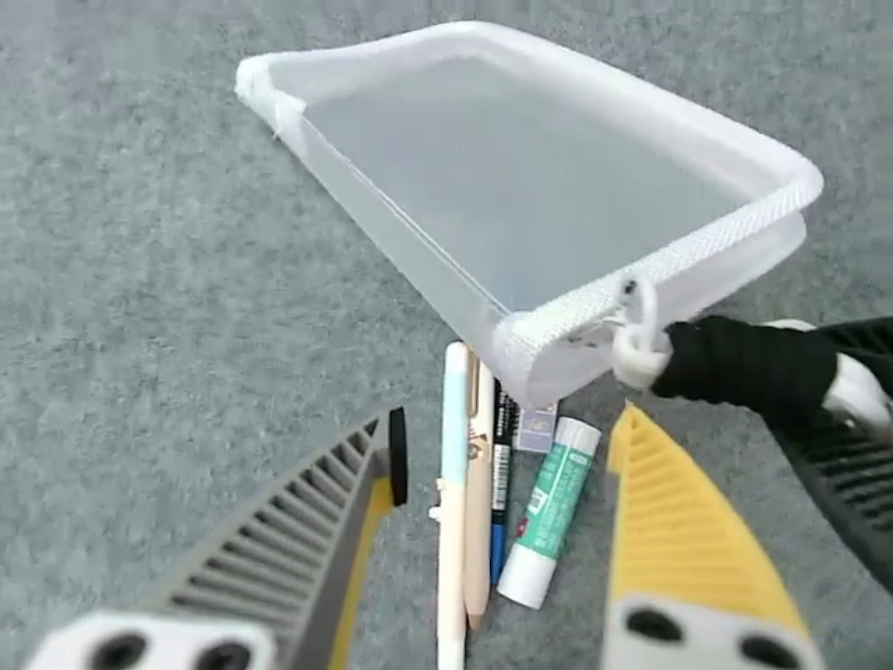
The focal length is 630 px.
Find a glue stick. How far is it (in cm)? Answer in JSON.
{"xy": [551, 518], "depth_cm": 26.9}
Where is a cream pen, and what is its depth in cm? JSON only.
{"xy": [456, 504], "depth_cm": 27.2}
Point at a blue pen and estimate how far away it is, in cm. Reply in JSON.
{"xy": [501, 482], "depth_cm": 27.9}
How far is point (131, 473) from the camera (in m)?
0.267
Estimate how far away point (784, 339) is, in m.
0.127
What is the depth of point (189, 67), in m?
0.308
